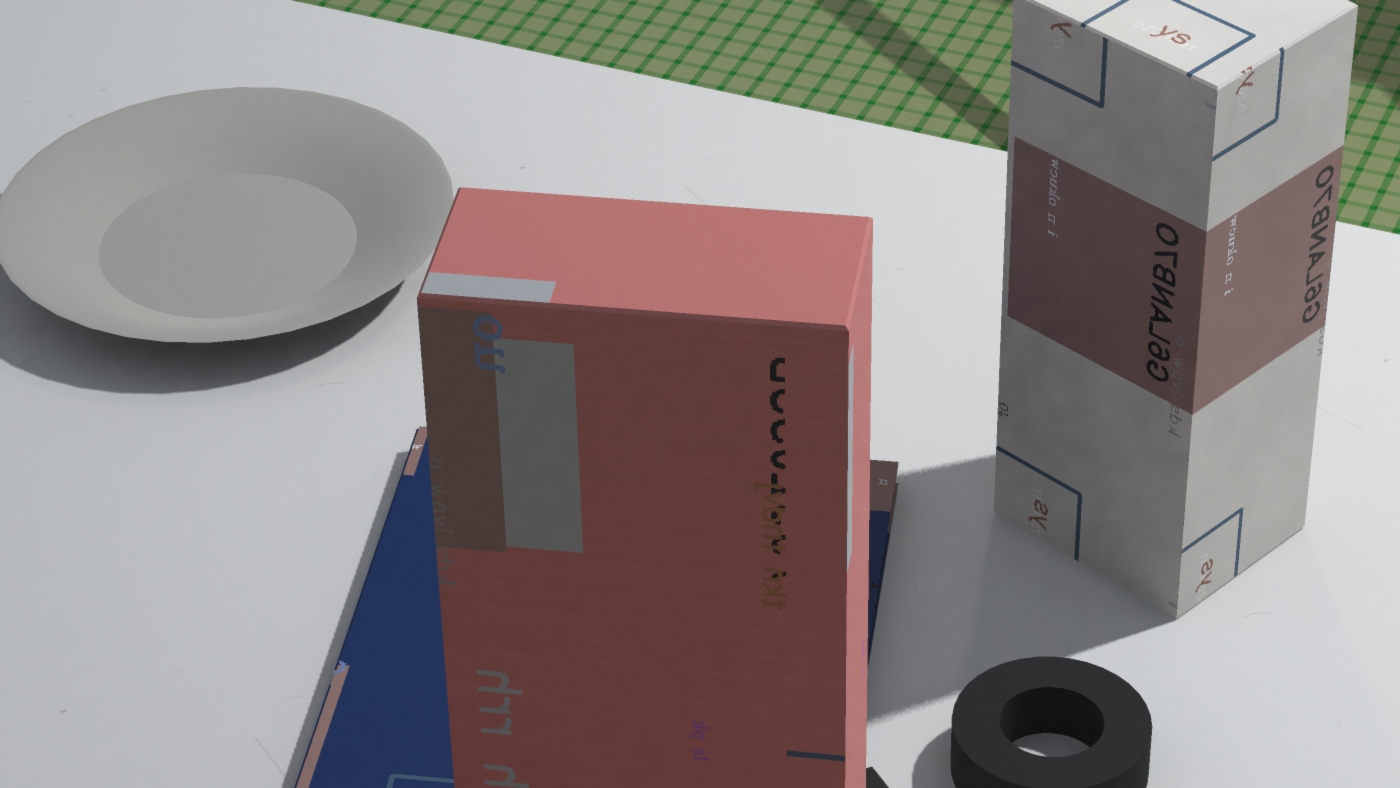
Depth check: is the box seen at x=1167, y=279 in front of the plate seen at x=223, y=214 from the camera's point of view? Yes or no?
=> yes
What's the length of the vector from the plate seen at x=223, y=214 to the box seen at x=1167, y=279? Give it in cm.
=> ~41.5cm
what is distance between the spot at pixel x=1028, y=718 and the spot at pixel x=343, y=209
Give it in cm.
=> ~37.8cm
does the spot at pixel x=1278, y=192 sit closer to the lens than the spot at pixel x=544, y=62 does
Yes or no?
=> yes
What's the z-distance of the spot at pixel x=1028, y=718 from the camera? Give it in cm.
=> ~114.2cm
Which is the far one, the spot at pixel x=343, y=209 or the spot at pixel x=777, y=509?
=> the spot at pixel x=343, y=209
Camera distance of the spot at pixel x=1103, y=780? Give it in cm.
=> ~110.2cm
